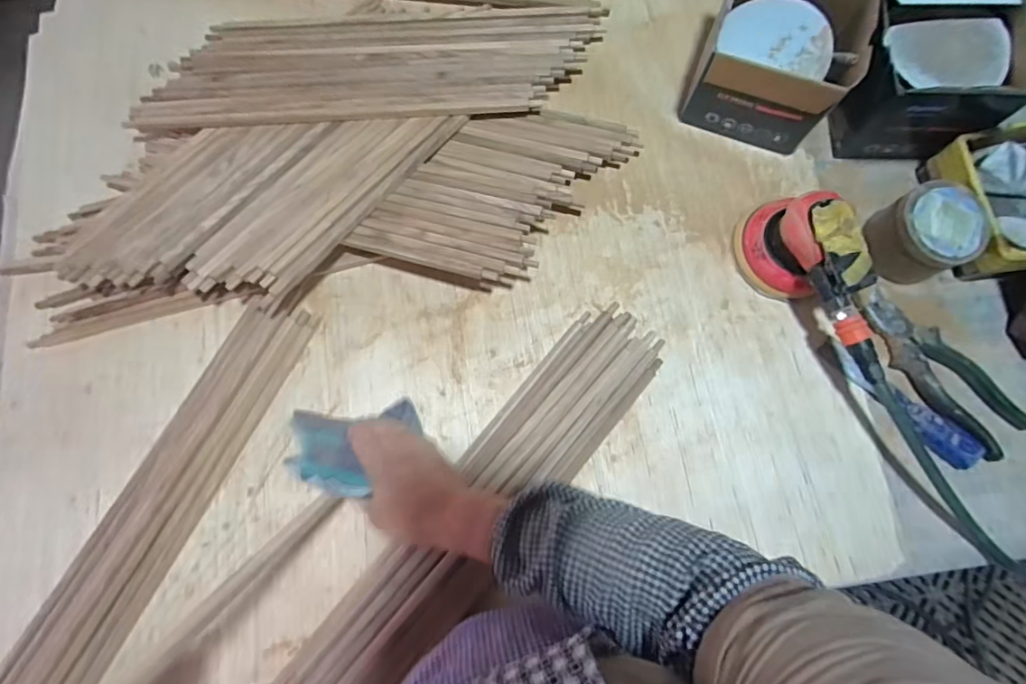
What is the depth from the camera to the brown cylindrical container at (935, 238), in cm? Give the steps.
Edges: (870, 253), (984, 208)
Actual size across the view ~ 12.5 cm
Apparent size = sqrt((984 - 870)**2 + (253 - 208)**2) = 123 px
Focal length ~ 530 px
Distance = focal length * actual size / apparent size = 530 * 12.5 / 123 = 53.9 cm
